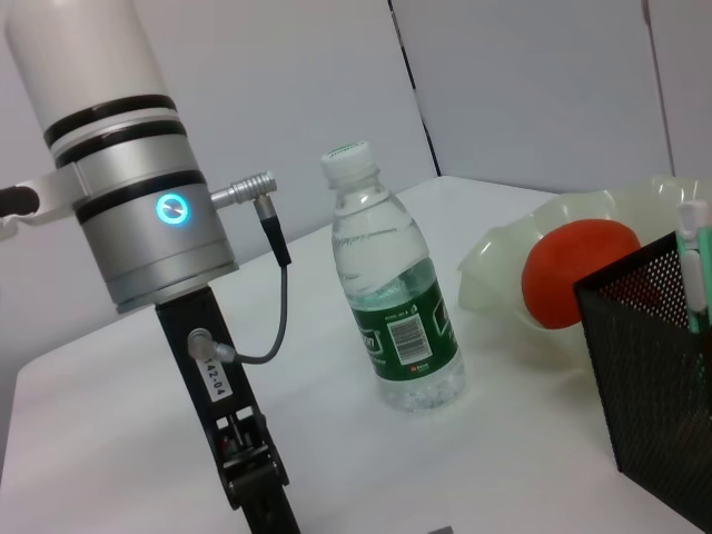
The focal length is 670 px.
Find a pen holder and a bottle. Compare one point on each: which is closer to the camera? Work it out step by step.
Pen holder: at (651, 364), depth ~ 27.6 cm
Bottle: at (382, 255), depth ~ 40.3 cm
Depths: 27.6 < 40.3
Closer to the camera: pen holder
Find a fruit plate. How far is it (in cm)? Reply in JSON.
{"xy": [646, 206], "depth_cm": 53.3}
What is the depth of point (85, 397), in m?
0.655
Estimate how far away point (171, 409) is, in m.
0.570
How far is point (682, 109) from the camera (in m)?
0.555
